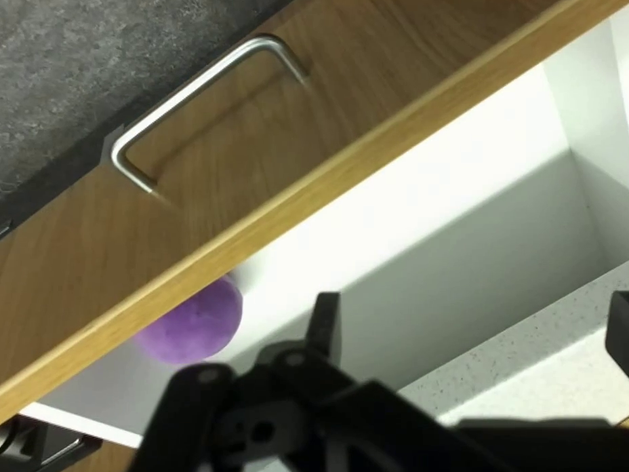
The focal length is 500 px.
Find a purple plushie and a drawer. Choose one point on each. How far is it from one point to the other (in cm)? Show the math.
Purple plushie: pixel (195, 322), depth ≈ 33.1 cm
Drawer: pixel (348, 159), depth ≈ 20.0 cm
Difference across the image ≈ 13.9 cm
Depth difference = 33.1 − 20.0 = 13.1 cm
Total distance = √(difference across the image² + depth difference²) = √(13.9² + 13.1²) = 19.1 cm
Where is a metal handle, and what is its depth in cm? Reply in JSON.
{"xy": [191, 93], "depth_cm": 24.0}
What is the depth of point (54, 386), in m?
0.238
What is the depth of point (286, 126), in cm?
23.2
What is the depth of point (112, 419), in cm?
33.1
